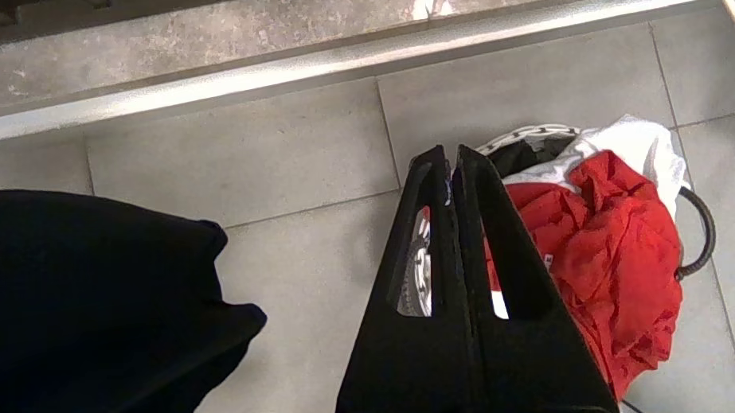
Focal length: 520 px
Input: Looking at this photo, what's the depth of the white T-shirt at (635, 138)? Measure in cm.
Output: 69.9
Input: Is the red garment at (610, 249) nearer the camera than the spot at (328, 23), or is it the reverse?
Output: red garment at (610, 249)
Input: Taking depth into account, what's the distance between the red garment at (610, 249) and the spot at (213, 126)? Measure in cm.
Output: 79.1
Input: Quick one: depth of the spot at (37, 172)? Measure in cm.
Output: 108.0
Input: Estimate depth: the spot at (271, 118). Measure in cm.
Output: 107.4
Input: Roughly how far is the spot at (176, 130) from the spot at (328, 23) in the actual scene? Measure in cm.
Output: 44.8
